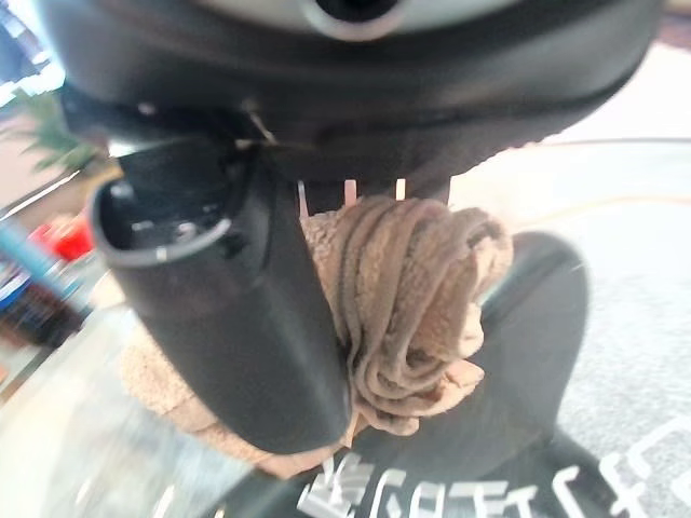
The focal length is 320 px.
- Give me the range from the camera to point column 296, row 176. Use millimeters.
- Around 73 mm.
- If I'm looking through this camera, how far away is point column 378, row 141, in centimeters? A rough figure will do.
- Around 6 cm.
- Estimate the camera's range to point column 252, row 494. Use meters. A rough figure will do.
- Around 0.14 m.
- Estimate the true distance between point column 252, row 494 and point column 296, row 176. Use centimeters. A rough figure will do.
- Around 14 cm.
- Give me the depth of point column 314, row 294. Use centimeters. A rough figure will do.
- Around 8 cm.
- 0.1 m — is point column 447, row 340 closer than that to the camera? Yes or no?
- Yes.
